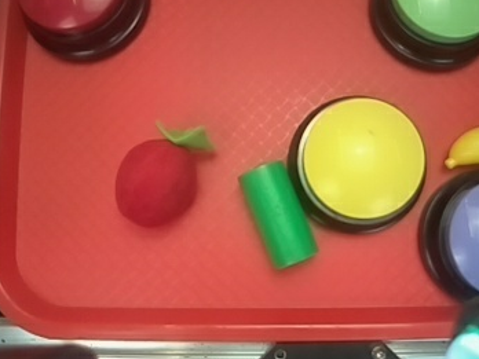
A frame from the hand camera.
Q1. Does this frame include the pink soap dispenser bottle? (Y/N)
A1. N

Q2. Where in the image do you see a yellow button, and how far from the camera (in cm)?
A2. x=359, y=157, 26 centimeters

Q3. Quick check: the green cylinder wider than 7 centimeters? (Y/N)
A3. N

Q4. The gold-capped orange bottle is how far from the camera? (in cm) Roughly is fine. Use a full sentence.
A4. I can't answer that: there isn't a gold-capped orange bottle in the photo.

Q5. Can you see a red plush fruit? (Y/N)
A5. Y

